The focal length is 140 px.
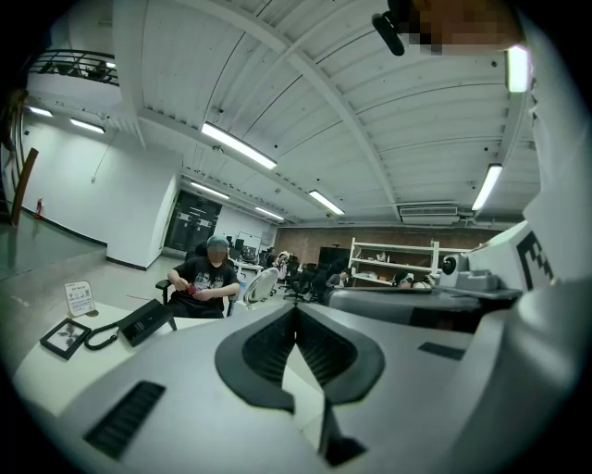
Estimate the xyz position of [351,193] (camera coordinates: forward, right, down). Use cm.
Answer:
(314.5, 136.1, -102.5)

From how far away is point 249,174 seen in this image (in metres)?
3.24

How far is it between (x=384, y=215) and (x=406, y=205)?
0.98 meters

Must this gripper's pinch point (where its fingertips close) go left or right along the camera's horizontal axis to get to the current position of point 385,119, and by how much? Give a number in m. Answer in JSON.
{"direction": "right", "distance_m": 1.076}

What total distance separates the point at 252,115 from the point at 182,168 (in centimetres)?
313.3

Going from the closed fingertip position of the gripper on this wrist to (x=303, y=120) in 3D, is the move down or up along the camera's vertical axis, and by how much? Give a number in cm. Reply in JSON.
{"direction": "up", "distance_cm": 159.6}

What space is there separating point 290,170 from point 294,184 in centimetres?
57.2

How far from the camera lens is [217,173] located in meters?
3.39

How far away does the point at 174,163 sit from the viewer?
2.52m

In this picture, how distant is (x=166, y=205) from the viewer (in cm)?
288.6

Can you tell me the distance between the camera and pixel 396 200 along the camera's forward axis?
109.99 inches

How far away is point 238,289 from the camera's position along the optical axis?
1.15 m

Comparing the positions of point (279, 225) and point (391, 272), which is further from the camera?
point (279, 225)

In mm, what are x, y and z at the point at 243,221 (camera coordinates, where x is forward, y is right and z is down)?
(5126, -1933, -563)

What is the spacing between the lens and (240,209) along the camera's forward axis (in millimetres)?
4951

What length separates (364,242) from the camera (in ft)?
12.94

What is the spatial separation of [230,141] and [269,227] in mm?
4123

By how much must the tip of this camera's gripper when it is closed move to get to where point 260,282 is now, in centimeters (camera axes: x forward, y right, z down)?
(23.5, -9.6, 6.6)

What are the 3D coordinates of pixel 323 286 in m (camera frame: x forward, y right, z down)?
(3.405, 0.735, 1.280)

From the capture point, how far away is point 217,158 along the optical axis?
270.2 centimetres

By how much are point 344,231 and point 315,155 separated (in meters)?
2.94

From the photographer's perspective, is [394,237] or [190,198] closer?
[394,237]

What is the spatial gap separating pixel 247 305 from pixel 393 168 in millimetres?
2762

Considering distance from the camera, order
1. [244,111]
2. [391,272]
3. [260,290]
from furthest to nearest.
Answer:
[391,272]
[244,111]
[260,290]

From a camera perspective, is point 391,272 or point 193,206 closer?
point 391,272

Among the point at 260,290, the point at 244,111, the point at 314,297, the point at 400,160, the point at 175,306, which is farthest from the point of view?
the point at 314,297

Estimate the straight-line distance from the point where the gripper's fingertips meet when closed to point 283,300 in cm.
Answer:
369.0
